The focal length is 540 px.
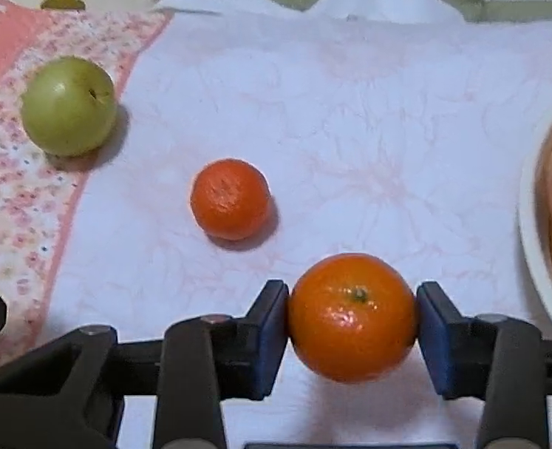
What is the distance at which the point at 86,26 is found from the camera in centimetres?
39.7

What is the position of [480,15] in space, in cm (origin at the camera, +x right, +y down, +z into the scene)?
(24.4, -25.0, 59.9)

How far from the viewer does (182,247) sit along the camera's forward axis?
0.864 feet

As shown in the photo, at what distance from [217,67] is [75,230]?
131mm

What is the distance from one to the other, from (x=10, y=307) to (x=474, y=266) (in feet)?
0.74

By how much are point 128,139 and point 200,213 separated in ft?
0.29

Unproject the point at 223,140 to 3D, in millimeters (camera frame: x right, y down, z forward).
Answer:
(-29, -44, 295)

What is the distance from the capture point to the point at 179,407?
0.07 meters

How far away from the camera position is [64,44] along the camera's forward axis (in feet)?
1.24

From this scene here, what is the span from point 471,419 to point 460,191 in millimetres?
110

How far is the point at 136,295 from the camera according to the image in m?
0.25

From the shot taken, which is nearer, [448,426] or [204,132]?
[448,426]

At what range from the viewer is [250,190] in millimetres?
245

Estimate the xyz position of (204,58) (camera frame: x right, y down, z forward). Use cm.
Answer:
(-4.6, -10.2, 33.4)

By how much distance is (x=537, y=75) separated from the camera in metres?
0.29

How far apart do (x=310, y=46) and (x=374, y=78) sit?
5.1cm

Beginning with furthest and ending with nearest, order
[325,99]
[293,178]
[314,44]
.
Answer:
[314,44]
[325,99]
[293,178]

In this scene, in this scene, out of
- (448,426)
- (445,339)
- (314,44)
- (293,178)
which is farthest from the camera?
(314,44)

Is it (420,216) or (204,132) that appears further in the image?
(204,132)

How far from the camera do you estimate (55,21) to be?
1.326 feet

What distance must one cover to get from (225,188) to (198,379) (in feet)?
0.54

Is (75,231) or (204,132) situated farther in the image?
(204,132)

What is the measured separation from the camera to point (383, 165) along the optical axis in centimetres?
27.0
